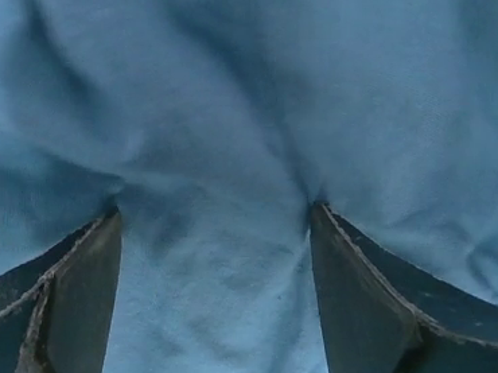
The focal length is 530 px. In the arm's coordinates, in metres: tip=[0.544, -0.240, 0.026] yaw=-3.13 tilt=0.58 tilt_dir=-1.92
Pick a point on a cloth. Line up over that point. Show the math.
Cloth: at (230, 26)
Where the gripper would land: (213, 216)
Offset right in the image ≈ 0.004 m
Offset up in the image ≈ 0.053 m
Image right, in the arm's axes = (cos(yaw), sin(yaw)) = (cos(-3.13), sin(-3.13)) = (-1.000, -0.012)
Image up, in the arm's axes = (-sin(yaw), cos(yaw)) = (0.012, -1.000)
Move = offset right × image right + offset up × image up = 0.004 × (-1.000, -0.012) + 0.053 × (0.012, -1.000) = (-0.003, -0.053) m
Target = tip + move = (0.544, -0.240) + (-0.003, -0.053) = (0.541, -0.293) m
Distance to move = √((-0.003)² + (-0.053)²) = 0.053 m
Lined up already (within 0.02 m)? 0.053 ≥ 0.02, so no
